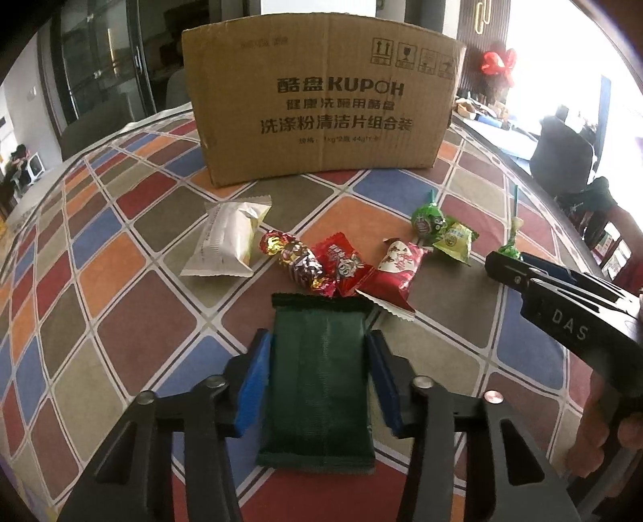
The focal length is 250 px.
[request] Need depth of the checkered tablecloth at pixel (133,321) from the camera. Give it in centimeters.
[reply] 12.8
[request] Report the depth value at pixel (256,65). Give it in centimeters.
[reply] 12.4
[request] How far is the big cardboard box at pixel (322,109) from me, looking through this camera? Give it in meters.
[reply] 0.164
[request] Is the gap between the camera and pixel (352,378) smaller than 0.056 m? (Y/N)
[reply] N
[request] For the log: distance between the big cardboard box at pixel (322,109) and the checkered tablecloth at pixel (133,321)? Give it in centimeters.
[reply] 20.8
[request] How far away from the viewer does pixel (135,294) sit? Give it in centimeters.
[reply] 14.1
